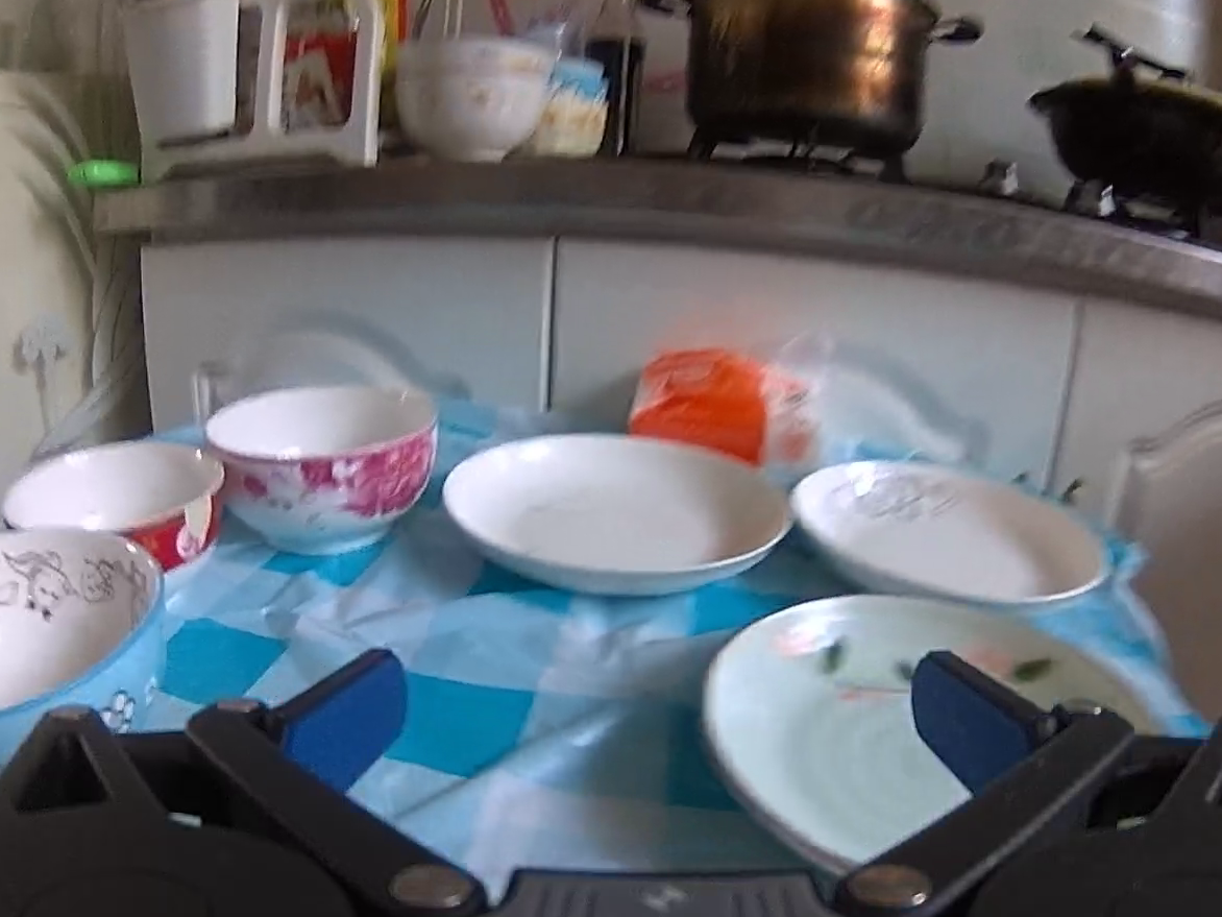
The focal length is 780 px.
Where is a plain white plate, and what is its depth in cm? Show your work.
Position in the image: (616, 517)
Opposite edges: (447, 514), (788, 514)
Apparent size = 788 - 447 = 341 px
Real size ≈ 17.9 cm
Depth = focal length * real size / apparent size = 780 * 17.9 / 341 = 40.9 cm
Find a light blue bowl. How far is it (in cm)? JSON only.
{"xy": [6, 653], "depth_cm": 21.0}
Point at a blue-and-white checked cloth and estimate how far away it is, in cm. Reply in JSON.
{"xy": [502, 684], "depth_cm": 29.0}
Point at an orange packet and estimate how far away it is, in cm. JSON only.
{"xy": [700, 403], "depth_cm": 50.1}
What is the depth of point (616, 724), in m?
0.274
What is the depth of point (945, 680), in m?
0.114
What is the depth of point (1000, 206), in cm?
50.3
